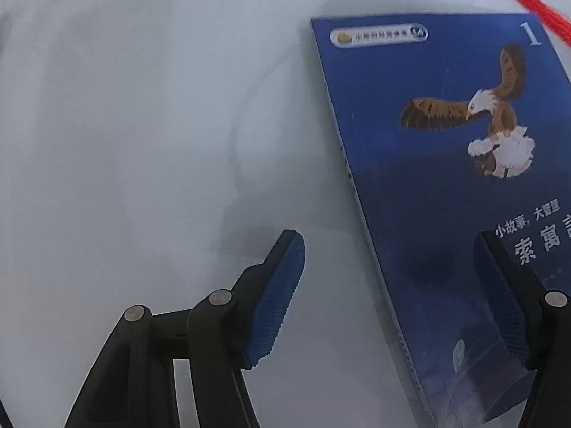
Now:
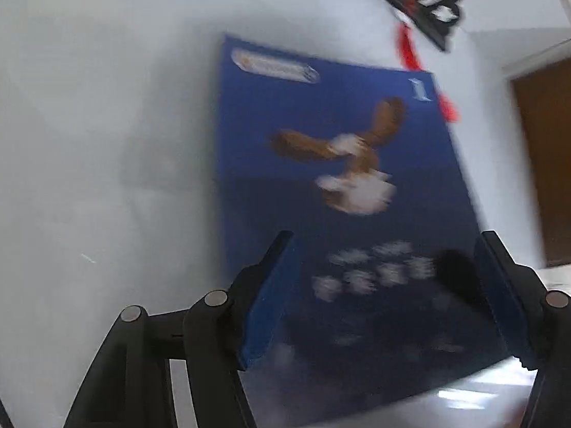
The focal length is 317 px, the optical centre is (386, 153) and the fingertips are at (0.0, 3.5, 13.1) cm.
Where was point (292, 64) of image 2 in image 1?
[395, 26]
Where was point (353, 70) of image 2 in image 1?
[462, 19]
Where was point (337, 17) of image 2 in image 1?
out of view
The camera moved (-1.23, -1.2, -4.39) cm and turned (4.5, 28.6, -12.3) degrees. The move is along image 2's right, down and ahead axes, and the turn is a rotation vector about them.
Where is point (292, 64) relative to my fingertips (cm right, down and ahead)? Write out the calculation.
In image 1: (395, 26)
Lens distortion: too large to triangulate
Estimated depth ≈ 19.0 cm
Right of the camera ≈ -6.0 cm
Down from the camera ≈ -5.7 cm
Offset = (right, down, depth) − fingertips = (-6.0, -5.7, 19.0) − (0.0, 3.5, 13.1) = (-6.0, -9.2, 5.9) cm
Between the fingers? no
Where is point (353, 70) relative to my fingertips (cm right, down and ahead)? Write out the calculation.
In image 1: (462, 19)
Lens distortion: too large to triangulate
Estimated depth ≈ 21.8 cm
Right of the camera ≈ -2.3 cm
Down from the camera ≈ -5.9 cm
Offset = (right, down, depth) − fingertips = (-2.3, -5.9, 21.8) − (0.0, 3.5, 13.1) = (-2.3, -9.4, 8.7) cm
Between the fingers? no
